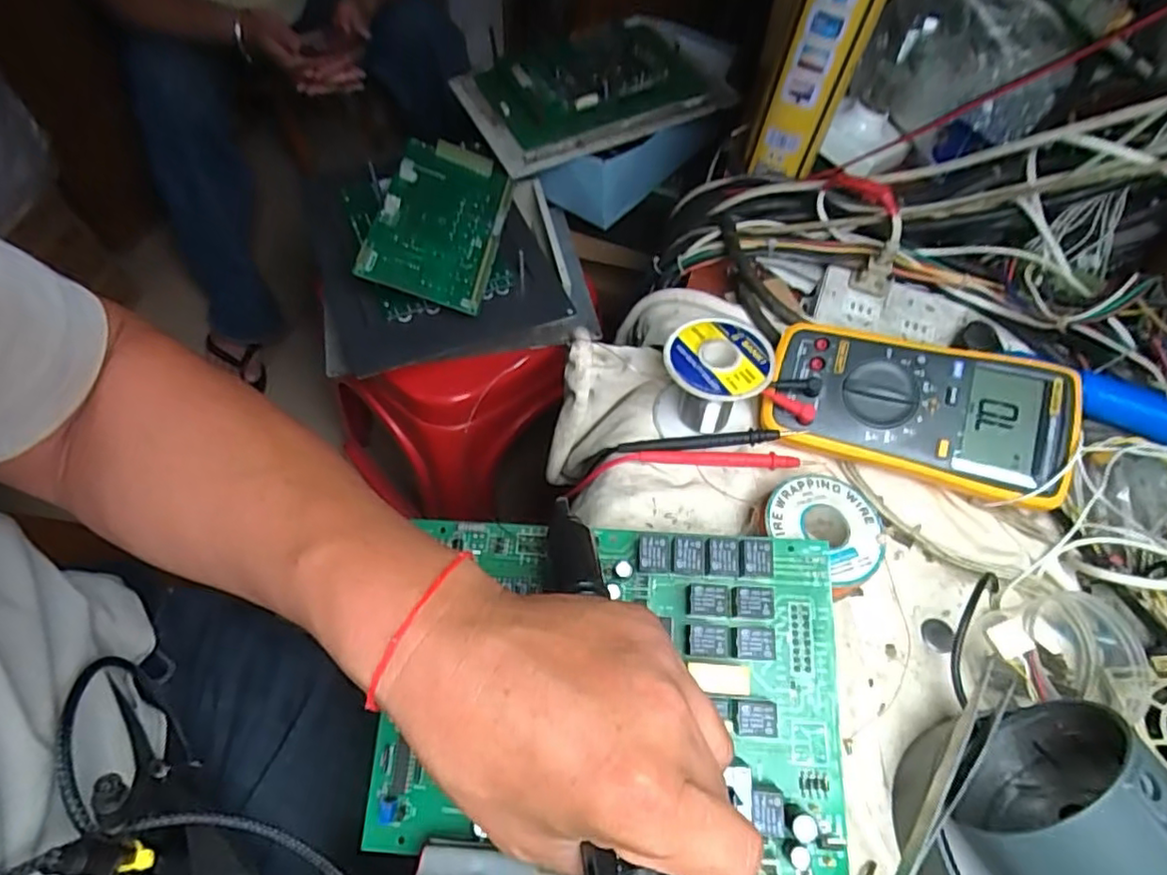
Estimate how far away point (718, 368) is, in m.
0.37
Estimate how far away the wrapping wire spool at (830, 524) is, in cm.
36.3
